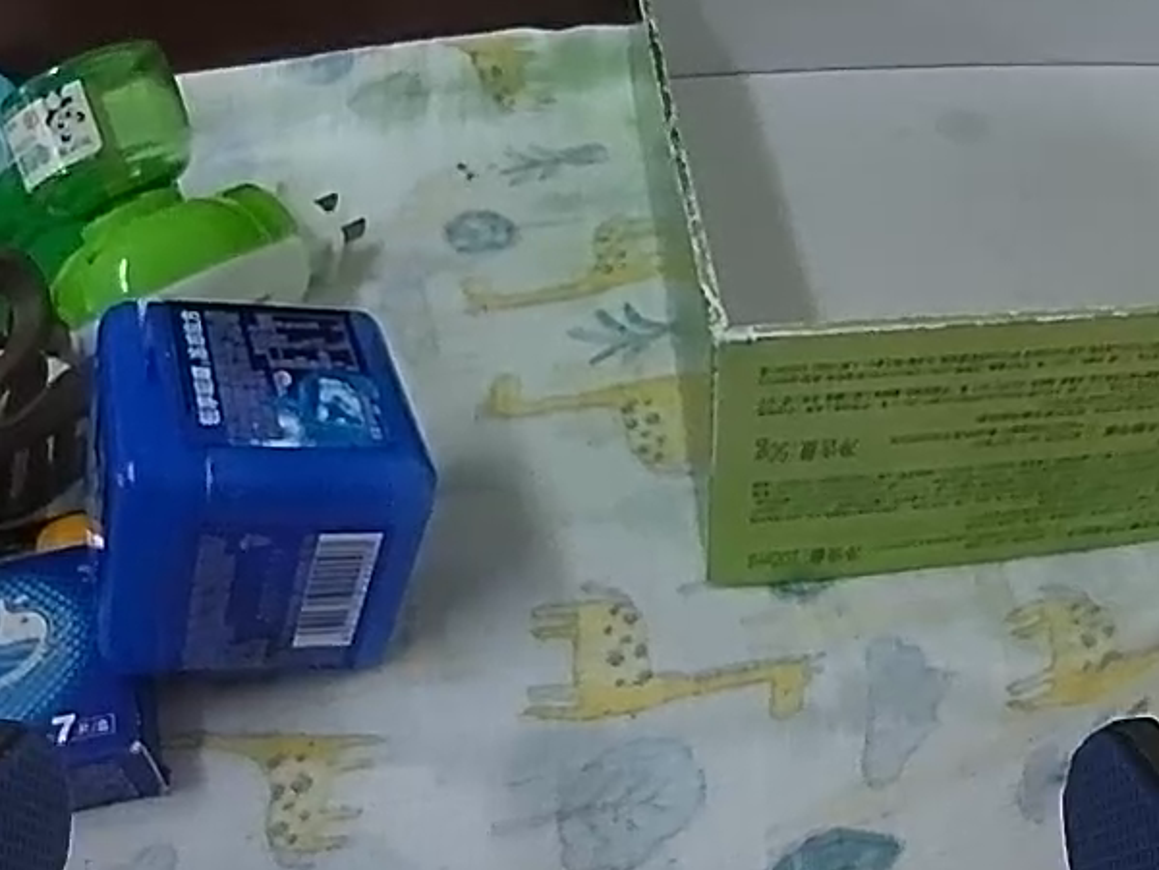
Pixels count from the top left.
Can you tell me if the blue medicine carton at column 263, row 461 is right or left of the green-rimmed box at column 1088, row 217 in this shot? Left
Is the width of the blue medicine carton at column 263, row 461 small enough for fingers that open to 10 centimetres? Yes
When the blue medicine carton at column 263, row 461 is moved over to the green-rimmed box at column 1088, row 217, does it end up farther from the camera or closer to it? Farther
Looking at the picture, is the green-rimmed box at column 1088, row 217 down or up from the blue medicine carton at column 263, row 461? Just say which. Up
